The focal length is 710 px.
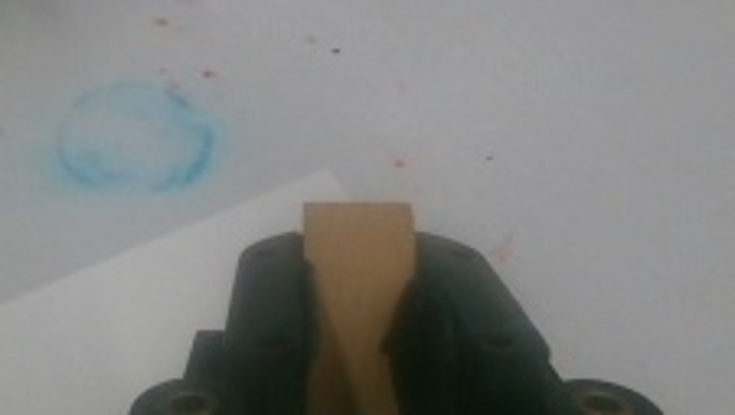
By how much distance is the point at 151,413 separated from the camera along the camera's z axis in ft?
0.221

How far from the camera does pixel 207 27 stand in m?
0.257

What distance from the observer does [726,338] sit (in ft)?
0.740

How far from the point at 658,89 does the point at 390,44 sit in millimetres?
103

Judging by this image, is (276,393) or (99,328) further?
(99,328)

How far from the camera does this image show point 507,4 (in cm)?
29.5

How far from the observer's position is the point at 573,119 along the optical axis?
10.48 inches

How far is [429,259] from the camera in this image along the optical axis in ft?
0.321

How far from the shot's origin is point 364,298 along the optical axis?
0.316ft

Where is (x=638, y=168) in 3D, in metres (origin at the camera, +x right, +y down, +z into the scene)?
(0.093, -0.013, 0.259)

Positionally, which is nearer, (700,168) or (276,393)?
(276,393)

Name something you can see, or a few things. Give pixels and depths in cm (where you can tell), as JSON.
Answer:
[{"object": "ring", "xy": [135, 142]}, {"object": "small brown wooden block", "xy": [354, 295], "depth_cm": 9.6}, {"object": "sheet", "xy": [83, 328], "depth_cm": 18.5}]

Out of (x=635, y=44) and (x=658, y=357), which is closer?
(x=658, y=357)

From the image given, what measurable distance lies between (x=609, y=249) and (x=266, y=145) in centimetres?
11.5

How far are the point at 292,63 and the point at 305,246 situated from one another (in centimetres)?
16.8

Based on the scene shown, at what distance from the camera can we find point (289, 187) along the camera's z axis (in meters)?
0.224

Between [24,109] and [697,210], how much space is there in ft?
0.741

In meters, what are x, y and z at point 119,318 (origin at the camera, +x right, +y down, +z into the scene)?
(-0.069, 0.031, 0.188)
